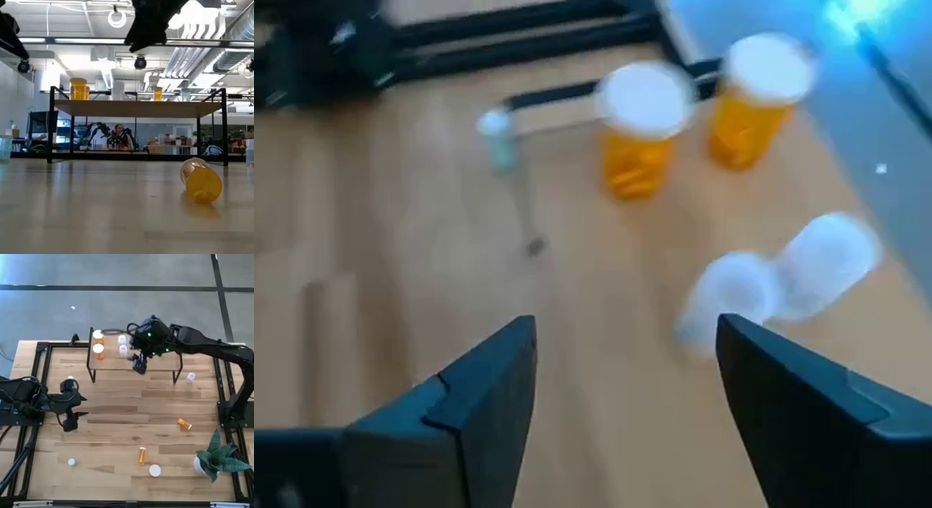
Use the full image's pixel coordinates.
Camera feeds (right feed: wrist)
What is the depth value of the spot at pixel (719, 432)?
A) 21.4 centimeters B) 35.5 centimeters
A) 21.4 centimeters

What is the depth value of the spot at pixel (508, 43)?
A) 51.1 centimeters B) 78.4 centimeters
A) 51.1 centimeters

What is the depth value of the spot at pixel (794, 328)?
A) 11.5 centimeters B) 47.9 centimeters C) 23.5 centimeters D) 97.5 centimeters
C) 23.5 centimeters

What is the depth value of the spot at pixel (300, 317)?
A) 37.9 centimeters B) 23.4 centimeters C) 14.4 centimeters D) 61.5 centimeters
A) 37.9 centimeters

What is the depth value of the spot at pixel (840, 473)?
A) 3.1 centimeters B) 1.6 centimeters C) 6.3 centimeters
C) 6.3 centimeters

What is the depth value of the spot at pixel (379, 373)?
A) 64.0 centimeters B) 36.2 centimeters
B) 36.2 centimeters

